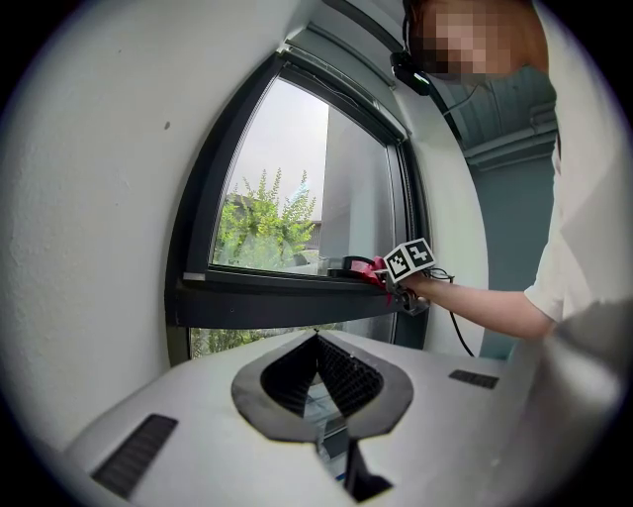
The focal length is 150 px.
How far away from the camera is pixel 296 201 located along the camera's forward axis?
40.4 centimetres

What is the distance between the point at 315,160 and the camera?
0.444 m

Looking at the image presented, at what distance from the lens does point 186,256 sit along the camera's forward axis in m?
0.172

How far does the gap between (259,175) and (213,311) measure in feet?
1.057

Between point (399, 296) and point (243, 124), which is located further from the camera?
point (399, 296)

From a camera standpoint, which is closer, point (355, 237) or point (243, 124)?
point (243, 124)

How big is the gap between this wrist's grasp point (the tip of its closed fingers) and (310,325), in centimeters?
19.7

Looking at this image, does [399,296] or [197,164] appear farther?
[399,296]

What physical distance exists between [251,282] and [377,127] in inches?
33.17

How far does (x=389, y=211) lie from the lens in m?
0.659

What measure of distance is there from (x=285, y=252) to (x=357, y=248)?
293mm

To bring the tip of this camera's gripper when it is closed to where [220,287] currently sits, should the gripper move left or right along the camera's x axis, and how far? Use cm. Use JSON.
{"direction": "left", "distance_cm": 15.2}

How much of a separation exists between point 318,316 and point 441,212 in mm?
636

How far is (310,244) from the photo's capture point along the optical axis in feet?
1.403

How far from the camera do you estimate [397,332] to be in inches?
22.40

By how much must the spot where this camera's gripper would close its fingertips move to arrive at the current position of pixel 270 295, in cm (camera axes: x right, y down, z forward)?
(-8.3, 1.5, 13.6)

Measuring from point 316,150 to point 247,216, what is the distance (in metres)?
0.342

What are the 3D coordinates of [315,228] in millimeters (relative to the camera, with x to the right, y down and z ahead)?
(2, -83, 439)

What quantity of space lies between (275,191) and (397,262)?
34.0cm

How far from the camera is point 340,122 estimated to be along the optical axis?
0.532 m

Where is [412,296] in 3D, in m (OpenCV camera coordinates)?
(0.226, 0.093, 0.300)

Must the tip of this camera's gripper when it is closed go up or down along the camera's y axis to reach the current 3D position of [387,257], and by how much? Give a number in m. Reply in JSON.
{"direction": "up", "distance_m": 0.049}

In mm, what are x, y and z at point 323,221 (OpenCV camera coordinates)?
(30, -109, 461)

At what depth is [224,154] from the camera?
8.01 inches

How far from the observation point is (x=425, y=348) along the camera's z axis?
471mm

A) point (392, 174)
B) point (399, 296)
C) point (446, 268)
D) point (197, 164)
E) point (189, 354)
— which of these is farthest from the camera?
point (392, 174)

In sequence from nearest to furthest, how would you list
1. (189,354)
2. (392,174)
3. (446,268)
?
1. (189,354)
2. (446,268)
3. (392,174)
